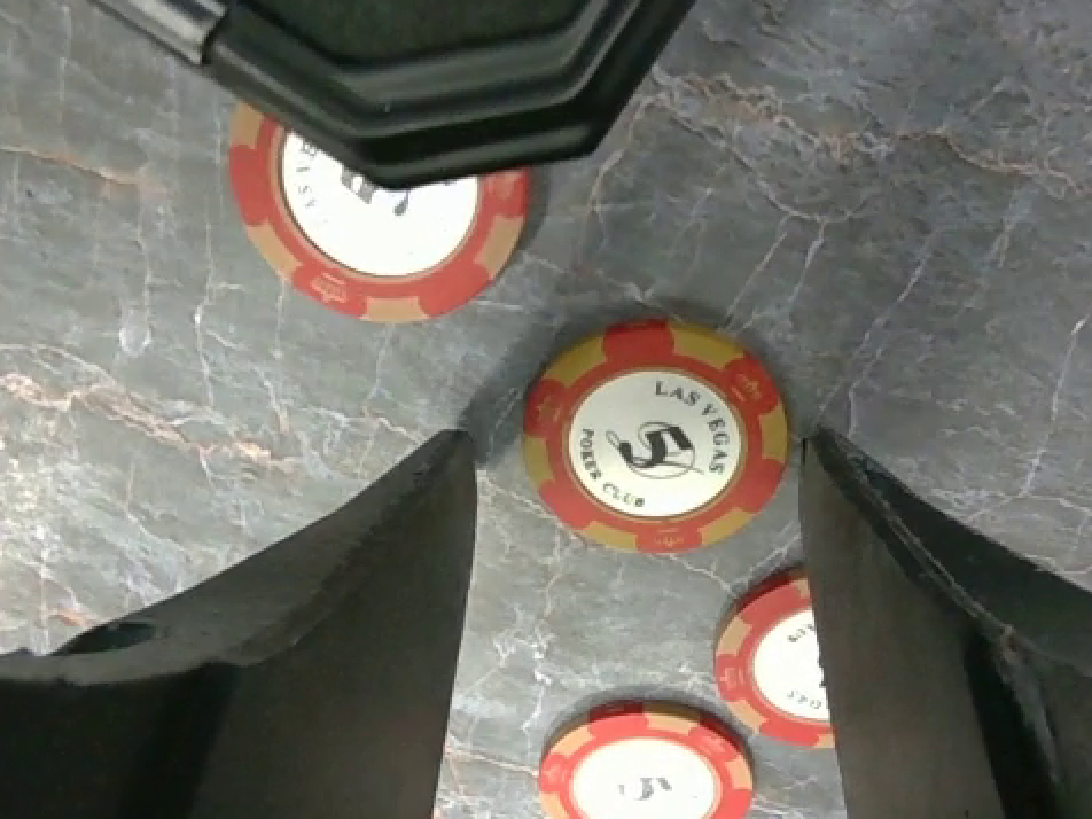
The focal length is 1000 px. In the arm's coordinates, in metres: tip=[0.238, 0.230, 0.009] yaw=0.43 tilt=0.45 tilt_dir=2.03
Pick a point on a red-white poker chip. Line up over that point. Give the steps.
Red-white poker chip: at (391, 253)
Where the gripper would land: (636, 447)
Error right in the image ≈ -0.034 m
Error up in the image ≈ 0.030 m
Image right, in the arm's axes = (cos(yaw), sin(yaw)) = (cos(0.43), sin(0.43)) = (0.909, 0.417)
Image up, in the arm's axes = (-sin(yaw), cos(yaw)) = (-0.417, 0.909)
Move = error right × image right + error up × image up = -0.034 × (0.909, 0.417) + 0.030 × (-0.417, 0.909) = (-0.043, 0.013) m
New position = tip + move = (0.238, 0.230) + (-0.043, 0.013) = (0.195, 0.243) m
Length of the move = √((-0.043)² + 0.013²) = 0.045 m
Lined up before moving (within 0.02 m)? 0.045 ≥ 0.02, so no
